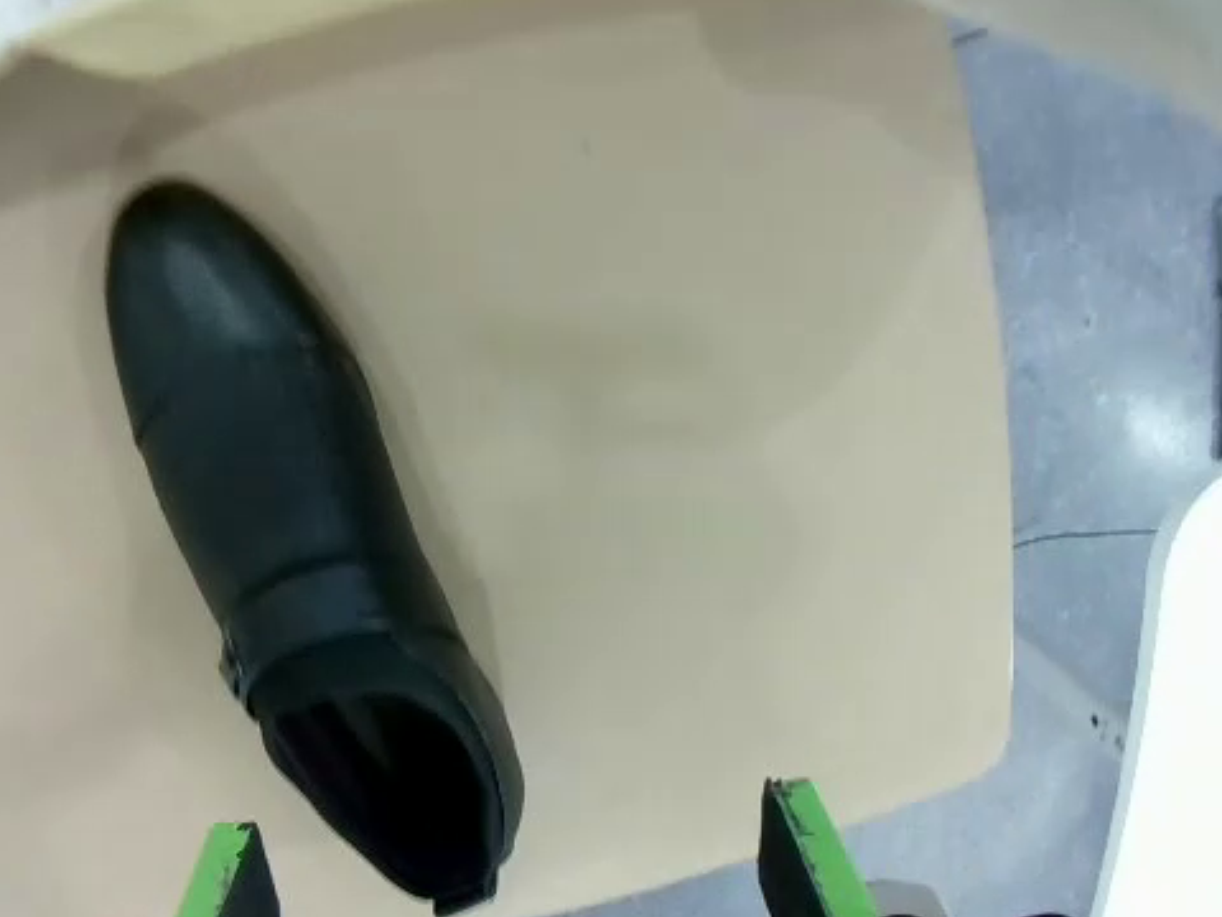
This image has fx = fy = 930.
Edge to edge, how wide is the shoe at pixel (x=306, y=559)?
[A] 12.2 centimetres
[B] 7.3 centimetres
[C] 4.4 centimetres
[B]
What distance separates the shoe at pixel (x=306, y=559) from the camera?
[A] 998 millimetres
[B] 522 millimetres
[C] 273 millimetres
[C]
